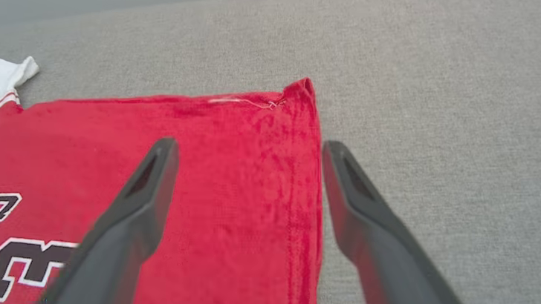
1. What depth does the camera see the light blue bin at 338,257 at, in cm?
Not in view
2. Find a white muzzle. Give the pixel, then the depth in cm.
White muzzle not found
3. From the viewpoint of this shot, is the garment at 207,168 under 60 cm away? (Y/N)
Y
4. Check: the point at 524,12 nearer than 70 cm to camera? (Y/N)
Y
